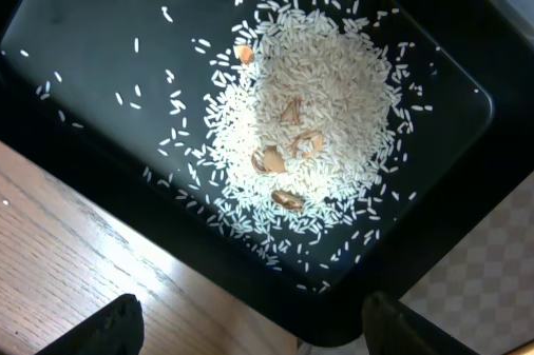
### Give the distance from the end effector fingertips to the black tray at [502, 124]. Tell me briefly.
About 19.1 centimetres from the black tray at [502, 124].

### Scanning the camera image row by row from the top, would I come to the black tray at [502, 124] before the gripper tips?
Yes.

